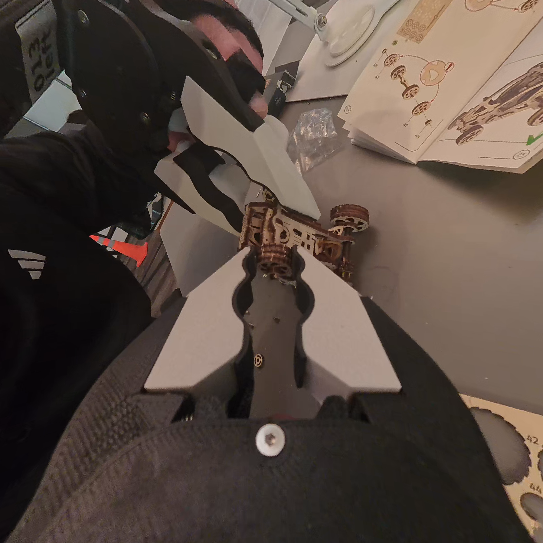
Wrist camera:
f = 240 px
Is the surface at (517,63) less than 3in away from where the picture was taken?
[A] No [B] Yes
[A] No
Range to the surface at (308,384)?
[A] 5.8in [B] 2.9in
[B] 2.9in
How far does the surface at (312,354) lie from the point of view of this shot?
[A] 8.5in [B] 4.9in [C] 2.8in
[C] 2.8in
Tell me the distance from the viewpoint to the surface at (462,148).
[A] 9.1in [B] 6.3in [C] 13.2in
[B] 6.3in
